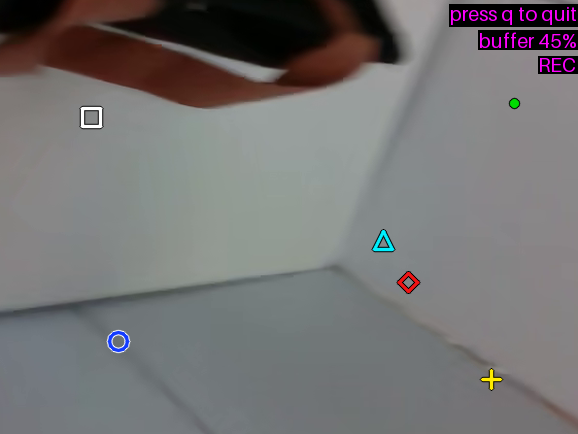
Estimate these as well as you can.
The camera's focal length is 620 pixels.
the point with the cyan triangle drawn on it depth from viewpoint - 79.7 cm.
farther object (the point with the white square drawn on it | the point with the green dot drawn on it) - The point with the green dot drawn on it.
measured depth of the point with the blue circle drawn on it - 47.1 cm.
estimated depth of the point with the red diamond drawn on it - 77.6 cm.
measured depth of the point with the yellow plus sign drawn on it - 66.7 cm.
